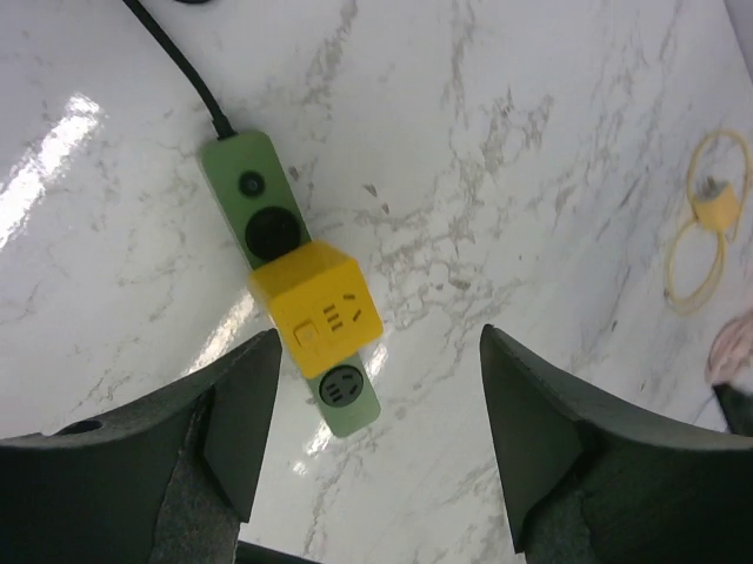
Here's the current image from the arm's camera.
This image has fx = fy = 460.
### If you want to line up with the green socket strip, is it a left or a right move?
left

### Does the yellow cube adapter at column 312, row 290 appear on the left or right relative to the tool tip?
left

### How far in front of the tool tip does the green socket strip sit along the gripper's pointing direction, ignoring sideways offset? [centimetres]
~15.9 cm

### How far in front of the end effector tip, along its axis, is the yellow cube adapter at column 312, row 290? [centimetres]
~8.5 cm

